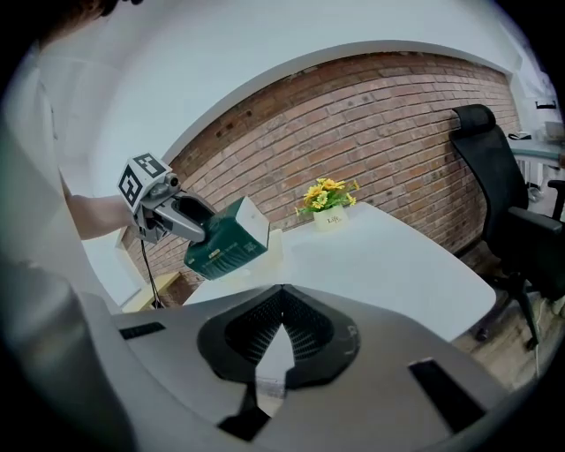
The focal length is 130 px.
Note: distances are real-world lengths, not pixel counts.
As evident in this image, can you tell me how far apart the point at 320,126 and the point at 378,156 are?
0.294 meters

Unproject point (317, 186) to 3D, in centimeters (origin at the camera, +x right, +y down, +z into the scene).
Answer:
(12.0, -13.8, 47.7)

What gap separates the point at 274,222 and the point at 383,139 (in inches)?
26.23

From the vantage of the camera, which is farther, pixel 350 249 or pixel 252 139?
pixel 252 139

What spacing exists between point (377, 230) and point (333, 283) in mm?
207

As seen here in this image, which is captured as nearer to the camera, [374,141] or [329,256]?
[329,256]

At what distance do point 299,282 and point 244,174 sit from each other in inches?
22.10

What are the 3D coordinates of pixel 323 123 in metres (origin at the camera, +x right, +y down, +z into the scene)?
(0.170, -0.446, 0.496)

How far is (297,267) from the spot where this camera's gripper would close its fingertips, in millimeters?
263

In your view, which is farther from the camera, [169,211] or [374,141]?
[374,141]

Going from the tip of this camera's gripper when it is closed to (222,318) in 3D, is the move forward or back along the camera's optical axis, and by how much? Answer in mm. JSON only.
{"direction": "back", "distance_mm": 53}

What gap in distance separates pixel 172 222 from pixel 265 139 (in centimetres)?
55.8

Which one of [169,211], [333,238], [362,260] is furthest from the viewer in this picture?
[333,238]

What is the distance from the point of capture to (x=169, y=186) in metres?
0.196

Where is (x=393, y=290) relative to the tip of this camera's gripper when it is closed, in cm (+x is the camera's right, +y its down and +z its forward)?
(18.2, 5.5, 6.1)

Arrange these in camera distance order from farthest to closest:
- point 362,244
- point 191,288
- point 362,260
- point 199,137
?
1. point 191,288
2. point 199,137
3. point 362,244
4. point 362,260

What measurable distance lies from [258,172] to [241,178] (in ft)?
0.315

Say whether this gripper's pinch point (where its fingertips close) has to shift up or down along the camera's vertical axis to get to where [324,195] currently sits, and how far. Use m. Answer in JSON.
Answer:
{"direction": "up", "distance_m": 0.150}

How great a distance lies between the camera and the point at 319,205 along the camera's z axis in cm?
42.3

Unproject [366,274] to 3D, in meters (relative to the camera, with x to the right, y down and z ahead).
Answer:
(0.159, 0.098, 0.228)

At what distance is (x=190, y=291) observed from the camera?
1094 mm

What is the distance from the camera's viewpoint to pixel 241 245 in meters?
0.179

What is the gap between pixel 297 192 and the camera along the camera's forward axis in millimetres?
620

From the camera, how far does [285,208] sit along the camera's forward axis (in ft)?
2.153

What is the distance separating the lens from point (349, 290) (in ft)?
0.709

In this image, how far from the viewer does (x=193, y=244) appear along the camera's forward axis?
211 millimetres

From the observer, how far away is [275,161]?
59.0cm
